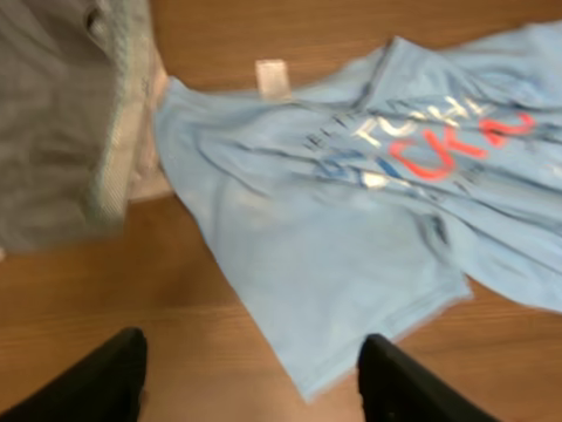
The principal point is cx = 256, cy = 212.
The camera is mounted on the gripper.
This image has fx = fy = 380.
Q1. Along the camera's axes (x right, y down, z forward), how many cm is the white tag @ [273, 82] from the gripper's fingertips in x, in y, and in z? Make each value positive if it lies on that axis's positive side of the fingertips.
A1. (1.8, -15.7, 26.9)

